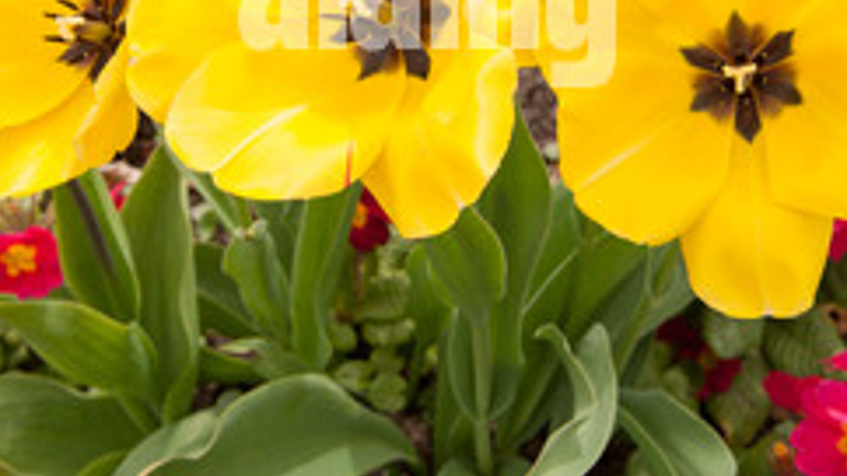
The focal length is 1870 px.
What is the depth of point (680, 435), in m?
0.743
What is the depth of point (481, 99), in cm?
51.0
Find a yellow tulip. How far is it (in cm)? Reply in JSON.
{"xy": [323, 12], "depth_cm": 55.0}
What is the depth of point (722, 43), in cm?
56.3
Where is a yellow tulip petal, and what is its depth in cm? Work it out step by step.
Location: (281, 120)
Edges: (169, 127), (393, 113)
Span in the image = sqrt((393 - 169)^2 + (127 - 113)^2) = 224 px
Physical span ≈ 6.4 cm
Depth = focal length * physical span / span in the image = 1870 * 6.4 / 224 = 53.4 cm
